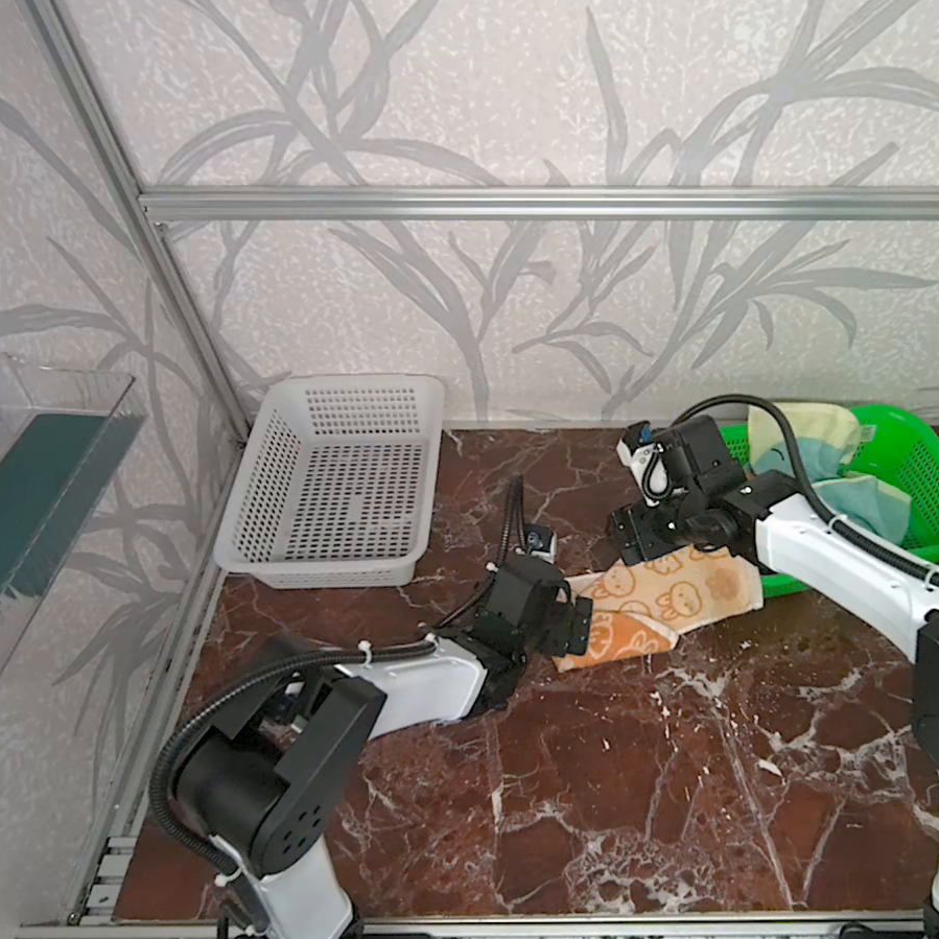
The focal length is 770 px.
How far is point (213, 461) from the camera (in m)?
1.21
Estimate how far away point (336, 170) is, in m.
0.95
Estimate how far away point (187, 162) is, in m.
0.94
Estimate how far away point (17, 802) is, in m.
0.79
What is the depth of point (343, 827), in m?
0.85
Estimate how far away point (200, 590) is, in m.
1.08
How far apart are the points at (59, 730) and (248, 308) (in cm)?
59.6
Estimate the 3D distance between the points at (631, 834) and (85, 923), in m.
0.58
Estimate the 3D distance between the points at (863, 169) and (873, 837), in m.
0.79
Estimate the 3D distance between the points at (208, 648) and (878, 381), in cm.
105.5
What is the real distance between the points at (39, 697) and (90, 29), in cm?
71.9
